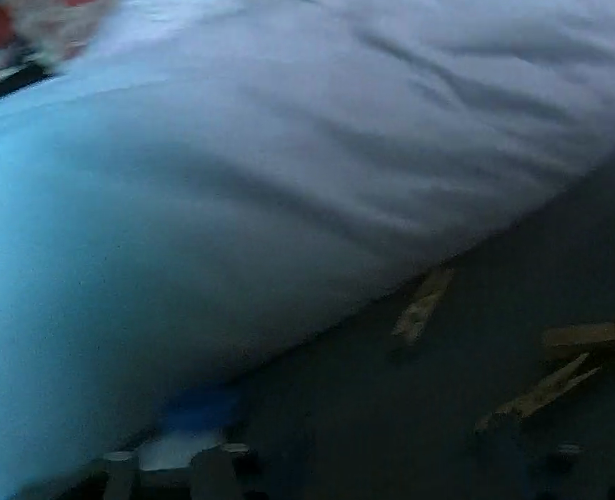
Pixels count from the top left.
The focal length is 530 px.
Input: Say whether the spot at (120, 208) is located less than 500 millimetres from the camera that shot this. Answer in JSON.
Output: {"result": true}
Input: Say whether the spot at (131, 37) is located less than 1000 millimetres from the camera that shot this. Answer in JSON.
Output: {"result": true}
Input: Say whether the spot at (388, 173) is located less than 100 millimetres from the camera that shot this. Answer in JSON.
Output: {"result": false}
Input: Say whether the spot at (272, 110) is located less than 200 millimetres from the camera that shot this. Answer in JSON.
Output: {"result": false}
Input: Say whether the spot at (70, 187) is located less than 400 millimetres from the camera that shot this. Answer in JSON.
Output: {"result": true}
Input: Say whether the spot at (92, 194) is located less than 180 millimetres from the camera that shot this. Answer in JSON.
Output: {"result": false}
